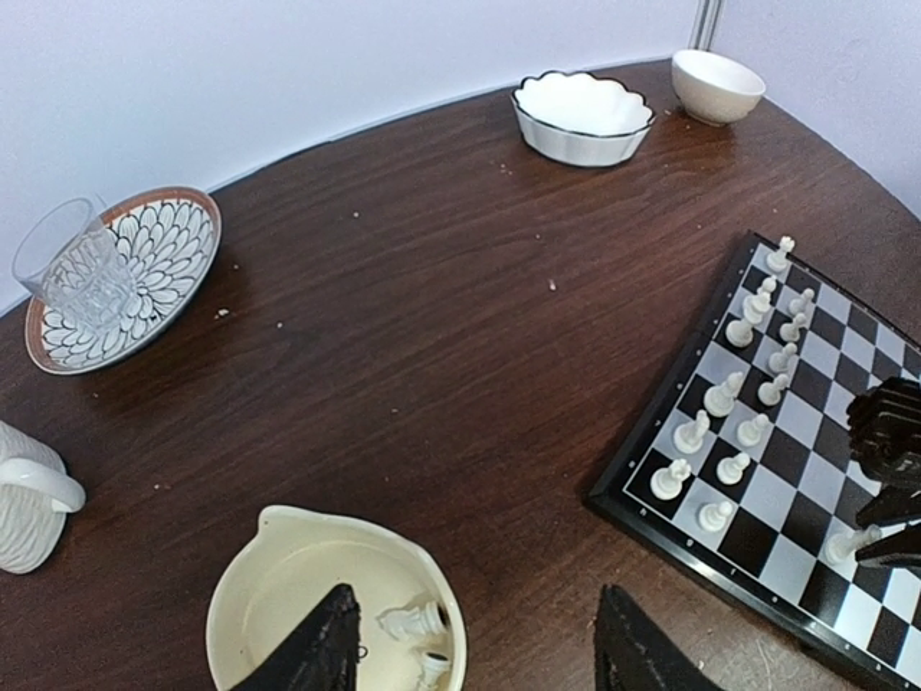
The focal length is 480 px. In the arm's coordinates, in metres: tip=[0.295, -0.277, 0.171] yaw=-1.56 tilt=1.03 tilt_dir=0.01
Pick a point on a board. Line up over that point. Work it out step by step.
Board: pixel (855, 615)
Going straight down, the gripper lands at: (478, 636)
Error right in the picture ≈ 0.221 m
Error up in the picture ≈ -0.020 m (measured parallel to the ground, though from here the point appears above the landing spot)
Picture right, in the arm's axes = (cos(yaw), sin(yaw)) = (cos(-1.56), sin(-1.56)) = (0.011, -1.000)
Picture up, in the arm's axes = (-sin(yaw), cos(yaw)) = (1.000, 0.011)
Move = error right × picture right + error up × picture up = 0.221 × (0.011, -1.000) + (-0.020) × (1.000, 0.011) = (-0.018, -0.221) m
Target = tip + move = (0.295, -0.277) + (-0.018, -0.221) = (0.277, -0.498) m
Length of the move = √((-0.018)² + (-0.221)²) = 0.222 m
Already lined up (within 0.02 m)? 0.222 ≥ 0.02, so no
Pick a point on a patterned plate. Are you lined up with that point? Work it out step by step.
Patterned plate: pixel (164, 229)
Going straight down, the gripper lands at: (478, 636)
Error right in the picture ≈ -0.295 m
Error up in the picture ≈ 0.304 m
Picture right, in the arm's axes = (cos(yaw), sin(yaw)) = (cos(-1.56), sin(-1.56)) = (0.011, -1.000)
Picture up, in the arm's axes = (-sin(yaw), cos(yaw)) = (1.000, 0.011)
Move = error right × picture right + error up × picture up = -0.295 × (0.011, -1.000) + 0.304 × (1.000, 0.011) = (0.301, 0.298) m
Target = tip + move = (0.295, -0.277) + (0.301, 0.298) = (0.596, 0.021) m
Length of the move = √(0.301² + 0.298²) = 0.424 m
Lined up (within 0.02 m)? 0.424 ≥ 0.02, so no
